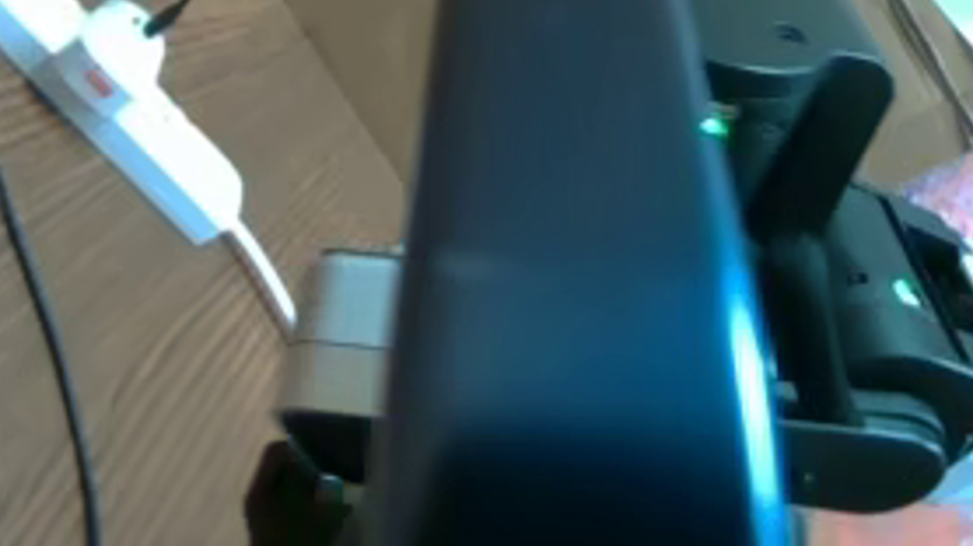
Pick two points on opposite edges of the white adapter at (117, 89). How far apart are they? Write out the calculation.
Actual size ≈ 6.6 cm
Edge pixels: (79, 128), (163, 44)
Size in pixels = √((163 - 79)² + (128 - 44)²) = 119 px
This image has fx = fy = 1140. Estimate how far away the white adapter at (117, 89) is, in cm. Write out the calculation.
Distance = focal length · actual size / size in pixels = 1140 · 6.6 / 119 = 63.2 cm
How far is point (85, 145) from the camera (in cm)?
64.7
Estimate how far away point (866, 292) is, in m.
0.273
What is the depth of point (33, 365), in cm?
52.6
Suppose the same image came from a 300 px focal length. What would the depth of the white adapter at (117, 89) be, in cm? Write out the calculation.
Distance = focal length · actual size / size in pixels = 300 · 6.6 / 119 = 16.6 cm
